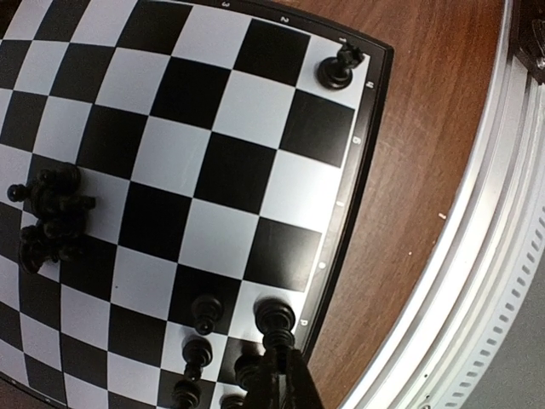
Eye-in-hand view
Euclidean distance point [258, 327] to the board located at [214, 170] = 76 mm
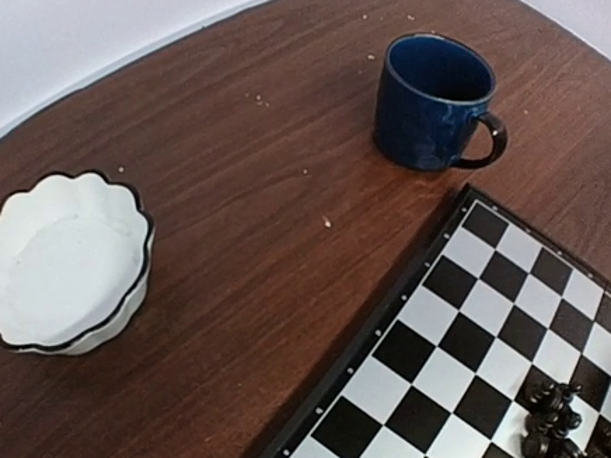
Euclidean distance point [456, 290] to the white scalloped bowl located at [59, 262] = 286 mm
